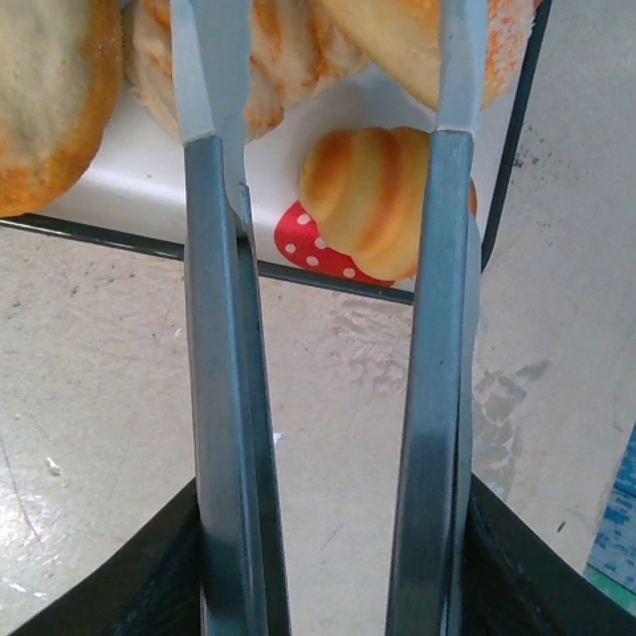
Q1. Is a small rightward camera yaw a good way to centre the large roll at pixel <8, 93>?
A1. no

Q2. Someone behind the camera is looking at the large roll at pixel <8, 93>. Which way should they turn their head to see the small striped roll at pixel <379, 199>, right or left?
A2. right

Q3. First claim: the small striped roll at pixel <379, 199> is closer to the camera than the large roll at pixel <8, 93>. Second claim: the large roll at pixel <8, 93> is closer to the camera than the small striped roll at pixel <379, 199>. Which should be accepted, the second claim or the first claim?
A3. the second claim

